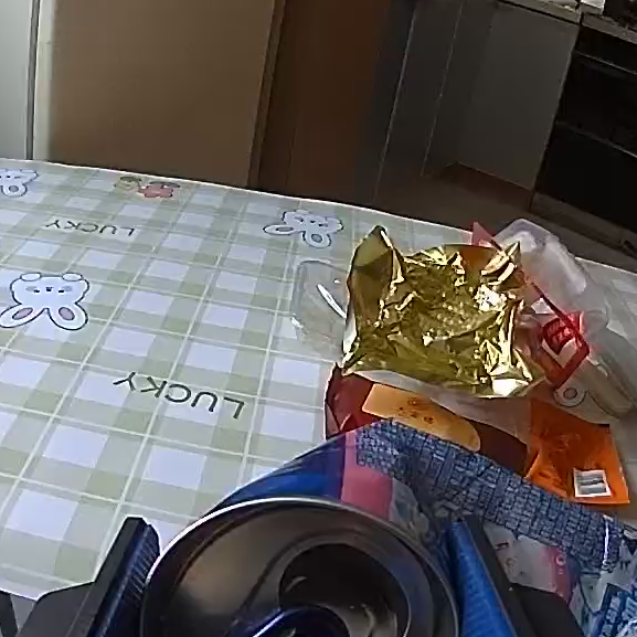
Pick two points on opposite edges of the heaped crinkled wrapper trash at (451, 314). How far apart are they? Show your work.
Physical size ≈ 12.0 cm
Edges: (349, 298), (520, 326)
Size in the image = sqrt((520 - 349)^2 + (326 - 298)^2) = 173 px
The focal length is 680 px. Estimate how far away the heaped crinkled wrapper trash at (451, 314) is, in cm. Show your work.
Depth = focal length * physical size / size in the image = 680 * 12.0 / 173 = 47.2 cm
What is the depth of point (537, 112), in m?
2.274
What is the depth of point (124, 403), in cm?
45.9
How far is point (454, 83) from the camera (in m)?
2.137
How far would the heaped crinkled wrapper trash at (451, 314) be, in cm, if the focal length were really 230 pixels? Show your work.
Depth = focal length * physical size / size in the image = 230 * 12.0 / 173 = 16.0 cm
